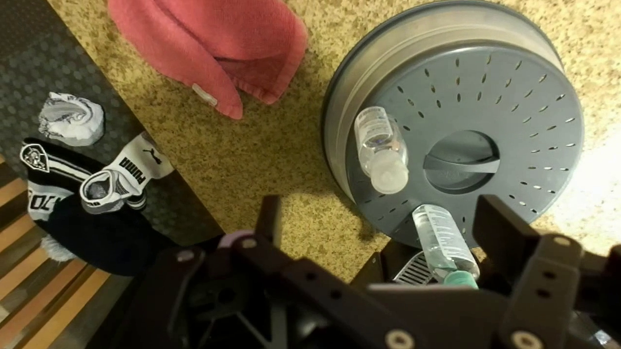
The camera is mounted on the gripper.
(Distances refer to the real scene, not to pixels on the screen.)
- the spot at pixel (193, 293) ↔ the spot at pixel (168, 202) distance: 63cm
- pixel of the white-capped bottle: (382, 144)
